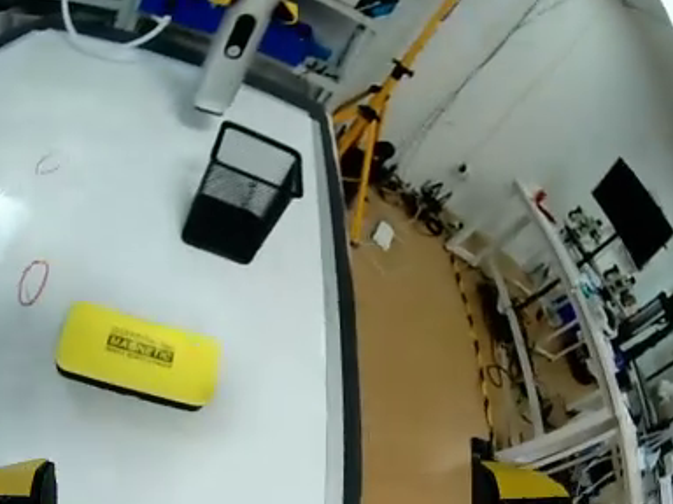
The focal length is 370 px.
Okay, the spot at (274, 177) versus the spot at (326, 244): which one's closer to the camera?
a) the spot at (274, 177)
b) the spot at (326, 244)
a
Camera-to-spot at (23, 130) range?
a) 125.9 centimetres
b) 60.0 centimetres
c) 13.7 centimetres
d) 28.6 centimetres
d
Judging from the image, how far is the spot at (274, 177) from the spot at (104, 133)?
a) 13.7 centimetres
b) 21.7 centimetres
b
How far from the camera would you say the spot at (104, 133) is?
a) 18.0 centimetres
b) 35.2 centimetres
b
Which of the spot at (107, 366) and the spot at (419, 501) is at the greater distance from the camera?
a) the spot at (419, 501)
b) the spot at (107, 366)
a
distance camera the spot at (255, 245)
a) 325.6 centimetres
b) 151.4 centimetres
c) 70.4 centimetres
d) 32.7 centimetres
d
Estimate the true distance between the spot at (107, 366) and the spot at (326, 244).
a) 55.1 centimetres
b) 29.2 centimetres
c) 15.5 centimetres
b
